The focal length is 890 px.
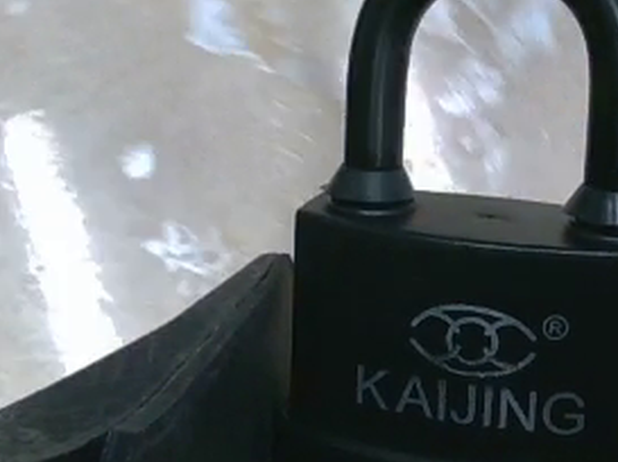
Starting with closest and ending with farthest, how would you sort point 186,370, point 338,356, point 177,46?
point 186,370 → point 338,356 → point 177,46

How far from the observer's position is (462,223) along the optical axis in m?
0.120

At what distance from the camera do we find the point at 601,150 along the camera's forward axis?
115 millimetres

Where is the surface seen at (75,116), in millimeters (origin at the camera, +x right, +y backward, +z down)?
(-67, -278, -34)

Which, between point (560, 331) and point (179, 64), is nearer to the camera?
point (560, 331)

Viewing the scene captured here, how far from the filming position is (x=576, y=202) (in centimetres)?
11.8

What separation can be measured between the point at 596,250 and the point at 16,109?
0.210 m

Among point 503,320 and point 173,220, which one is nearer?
point 503,320

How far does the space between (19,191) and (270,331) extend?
0.561ft

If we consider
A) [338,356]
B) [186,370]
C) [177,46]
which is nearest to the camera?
[186,370]

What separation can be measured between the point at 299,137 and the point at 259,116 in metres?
0.014

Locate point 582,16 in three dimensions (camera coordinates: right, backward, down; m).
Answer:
(0.035, -0.111, -0.028)

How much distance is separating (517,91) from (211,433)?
204mm

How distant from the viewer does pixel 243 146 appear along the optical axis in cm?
28.1

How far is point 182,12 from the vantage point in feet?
0.903

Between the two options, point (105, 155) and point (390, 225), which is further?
point (105, 155)

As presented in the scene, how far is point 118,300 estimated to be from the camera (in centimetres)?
28.6

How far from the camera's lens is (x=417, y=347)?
0.382ft

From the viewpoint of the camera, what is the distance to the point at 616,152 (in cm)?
11.4

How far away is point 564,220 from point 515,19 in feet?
0.570

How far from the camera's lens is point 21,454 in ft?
0.250

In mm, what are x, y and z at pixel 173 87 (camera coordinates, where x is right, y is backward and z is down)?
(-40, -278, -44)

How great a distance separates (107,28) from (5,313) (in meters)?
0.089
